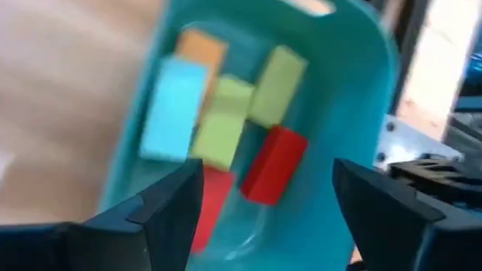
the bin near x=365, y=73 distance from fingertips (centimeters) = 12.3
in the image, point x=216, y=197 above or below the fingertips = below
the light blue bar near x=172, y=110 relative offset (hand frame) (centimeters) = left 5.5, then up 0.7, then forward 5.6
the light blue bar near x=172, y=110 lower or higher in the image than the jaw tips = higher
